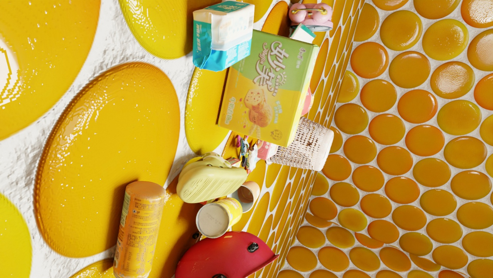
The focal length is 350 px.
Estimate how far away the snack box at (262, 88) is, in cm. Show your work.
Edge pixels: (280, 35), (253, 137)
Real size parallel to the image plane ≈ 21.4 cm
Size in the image = √((280 - 253)² + (137 - 35)²) = 106 px
Distance = focal length · real size / size in the image = 350 · 21.4 / 106 = 70.7 cm
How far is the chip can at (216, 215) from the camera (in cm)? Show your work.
Edge pixels: (195, 216), (241, 216)
Real size parallel to the image plane ≈ 10.3 cm
Size in the image = 241 - 195 = 46 px
Distance = focal length · real size / size in the image = 350 · 10.3 / 46 = 78.4 cm
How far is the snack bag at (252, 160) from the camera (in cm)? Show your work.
Edge pixels: (255, 143), (249, 173)
Real size parallel to the image plane ≈ 8.9 cm
Size in the image = √((255 - 249)² + (173 - 143)²) = 31 px
Distance = focal length · real size / size in the image = 350 · 8.9 / 31 = 100.5 cm
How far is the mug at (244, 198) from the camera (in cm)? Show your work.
Edge pixels: (227, 197), (260, 188)
Real size parallel to the image plane ≈ 9.6 cm
Size in the image = √((260 - 227)² + (197 - 188)²) = 34 px
Distance = focal length · real size / size in the image = 350 · 9.6 / 34 = 98.8 cm
